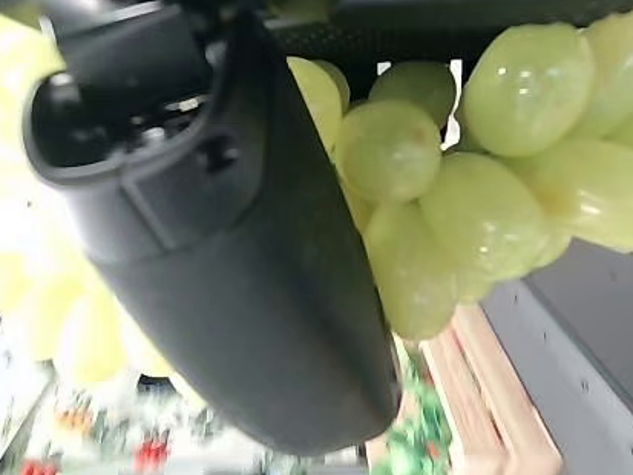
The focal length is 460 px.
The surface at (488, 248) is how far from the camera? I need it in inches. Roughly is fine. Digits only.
3
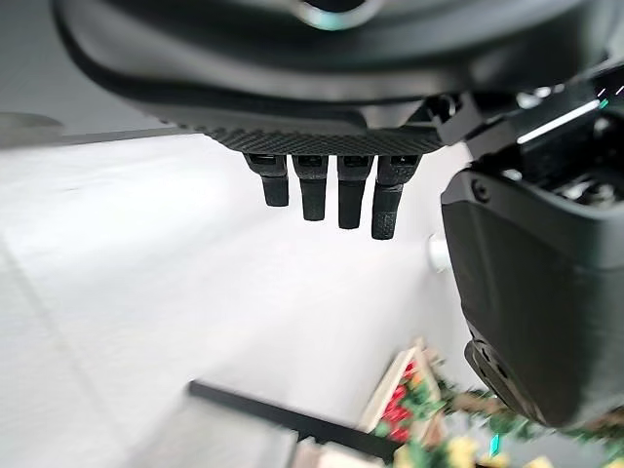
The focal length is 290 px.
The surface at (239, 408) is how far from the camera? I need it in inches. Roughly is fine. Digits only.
19
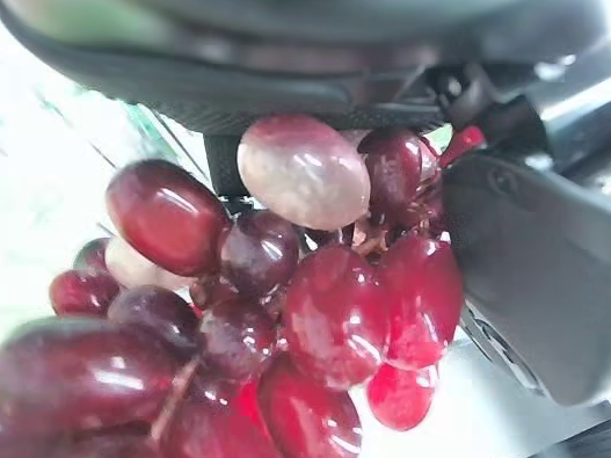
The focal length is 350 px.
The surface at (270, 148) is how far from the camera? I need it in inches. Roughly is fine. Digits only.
3
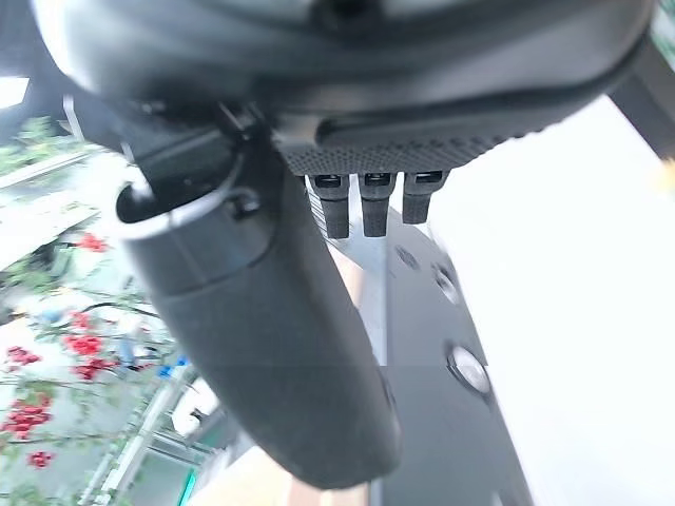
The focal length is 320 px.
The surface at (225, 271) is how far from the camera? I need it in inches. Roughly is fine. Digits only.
2
